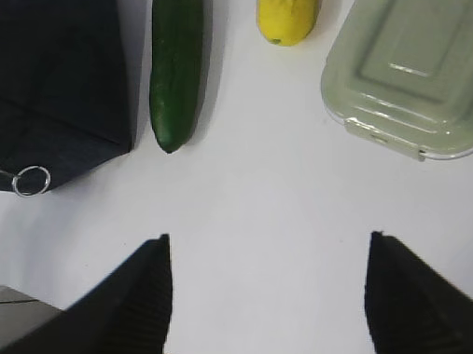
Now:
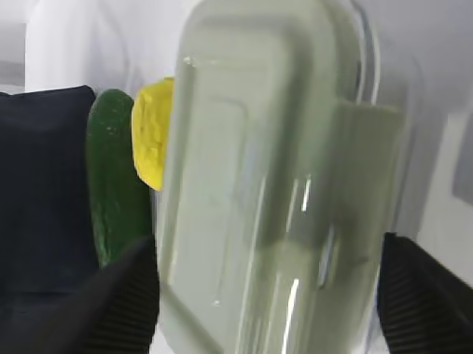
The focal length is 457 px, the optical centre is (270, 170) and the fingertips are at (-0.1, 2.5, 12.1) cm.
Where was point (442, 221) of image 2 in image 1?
out of view
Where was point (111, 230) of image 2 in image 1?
[178, 72]
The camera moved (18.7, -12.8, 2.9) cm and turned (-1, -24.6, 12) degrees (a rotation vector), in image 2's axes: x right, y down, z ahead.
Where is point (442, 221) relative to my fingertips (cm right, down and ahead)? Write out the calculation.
Match in image 1: out of view, so can't triangulate
Estimated depth ~ 15.1 cm
Right of the camera = (x - centre x) * depth / focal length = (442 - 270) * 15.1 / 457 = 5.7 cm
Down from the camera = (y - centre y) * depth / focal length = (221 - 170) * 15.1 / 457 = 1.7 cm
Offset = (right, down, depth) - fingertips = (5.7, 1.7, 15.1) - (-0.1, 2.5, 12.1) = (5.8, -0.8, 3.0) cm
If I closed now, would that point be between the fingertips? no
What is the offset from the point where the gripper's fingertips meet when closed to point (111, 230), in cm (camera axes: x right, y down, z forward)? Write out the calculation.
Match in image 1: (178, 72)
Lens distortion: small
Without the rotation = (178, 72) rotated by (1, 24.6, -12) degrees = (356, 64)
Disparity in x = 356 - 111 = 245 px
Pixels from centre = 356 - 270 = 86 px
Depth = (focal length * move right - pixels from centre * move ahead) / disparity = (457 * 18.7 - 86 * 2.9) / 245 = (8545.9 - 249.4) / 245 = 8296.5 / 245 = 33.9 cm
Right of the camera = (x - centre x) * depth / focal length = (111 - 270) * 33.9 / 457 = -11.8 cm
Down from the camera = (y - centre y) * depth / focal length = (230 - 170) * 33.9 / 457 = 4.5 cm
Offset = (right, down, depth) - fingertips = (-11.8, 4.5, 33.9) - (-0.1, 2.5, 12.1) = (-11.7, 2.0, 21.8) cm
If I closed now, would that point be between the fingertips? no
